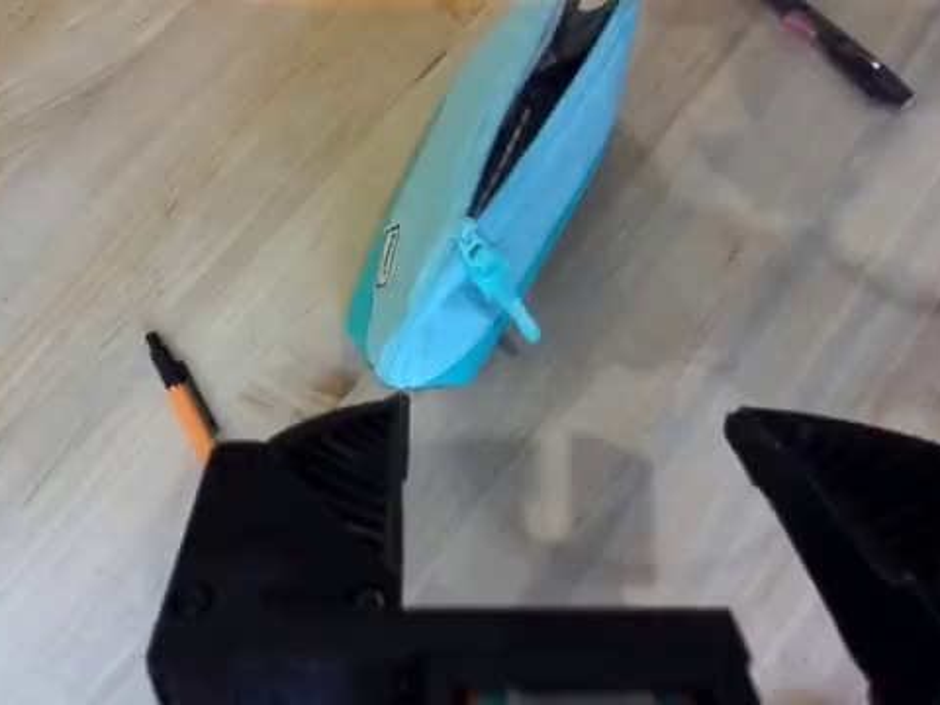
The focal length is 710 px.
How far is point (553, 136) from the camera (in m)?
0.325
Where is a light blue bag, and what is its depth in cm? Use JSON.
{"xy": [504, 165], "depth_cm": 32.6}
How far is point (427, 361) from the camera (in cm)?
35.2
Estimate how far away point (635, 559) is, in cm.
38.0
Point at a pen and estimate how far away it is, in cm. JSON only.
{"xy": [173, 371], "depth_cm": 37.9}
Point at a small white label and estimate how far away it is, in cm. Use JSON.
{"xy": [390, 232], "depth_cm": 36.5}
